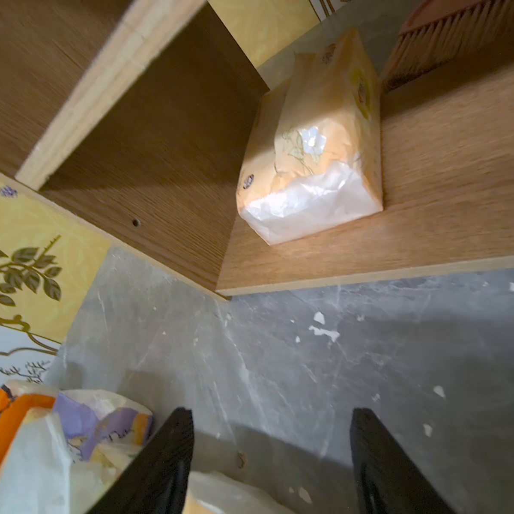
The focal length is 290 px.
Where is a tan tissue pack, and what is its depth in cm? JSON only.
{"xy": [314, 156], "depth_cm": 16.3}
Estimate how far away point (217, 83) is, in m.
0.294
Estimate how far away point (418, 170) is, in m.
0.176
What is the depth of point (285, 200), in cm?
17.1
